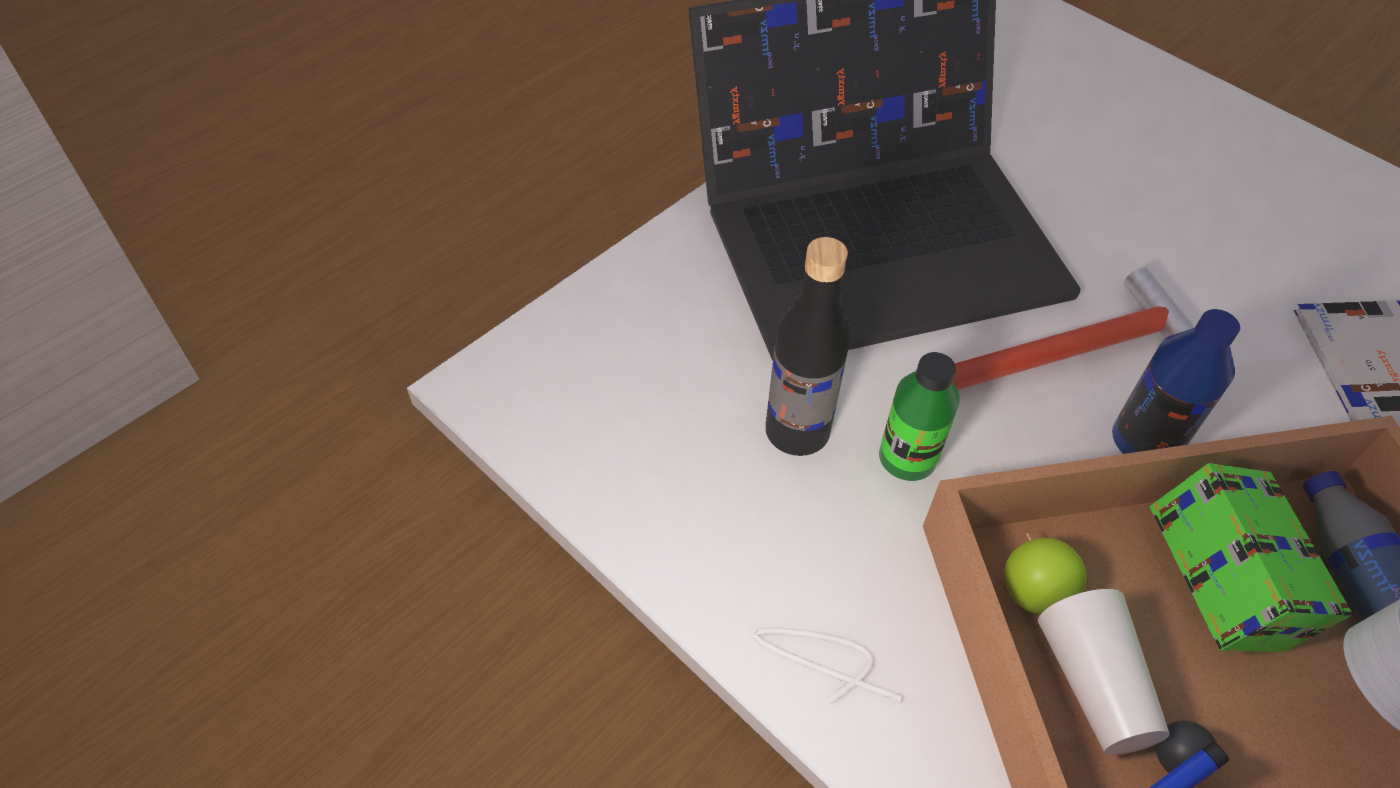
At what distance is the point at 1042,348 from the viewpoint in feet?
3.290

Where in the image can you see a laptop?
(866, 162)

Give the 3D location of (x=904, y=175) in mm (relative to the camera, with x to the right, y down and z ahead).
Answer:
(223, -239, 1161)

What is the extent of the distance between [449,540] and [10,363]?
0.701 meters

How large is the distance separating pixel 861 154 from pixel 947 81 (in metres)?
0.118

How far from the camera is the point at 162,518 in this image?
5.654 ft

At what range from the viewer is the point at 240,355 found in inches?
75.75

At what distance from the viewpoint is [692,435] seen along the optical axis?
0.966 metres

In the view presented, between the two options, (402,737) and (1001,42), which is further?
(402,737)

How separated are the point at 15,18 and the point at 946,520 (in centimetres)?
264.2

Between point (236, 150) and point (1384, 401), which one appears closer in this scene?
point (1384, 401)

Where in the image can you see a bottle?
(810, 355)

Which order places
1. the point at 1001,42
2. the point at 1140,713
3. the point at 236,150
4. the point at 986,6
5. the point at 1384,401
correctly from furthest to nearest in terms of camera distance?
the point at 236,150
the point at 1001,42
the point at 986,6
the point at 1384,401
the point at 1140,713

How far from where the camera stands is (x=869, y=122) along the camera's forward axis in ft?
3.712

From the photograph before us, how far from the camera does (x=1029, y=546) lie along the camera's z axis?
0.841m

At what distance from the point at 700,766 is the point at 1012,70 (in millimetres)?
1018

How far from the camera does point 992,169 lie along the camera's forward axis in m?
1.169

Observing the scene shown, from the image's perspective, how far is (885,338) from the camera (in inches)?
40.51

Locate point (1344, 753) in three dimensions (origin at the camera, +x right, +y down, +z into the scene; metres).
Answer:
(0.487, 0.271, 0.803)
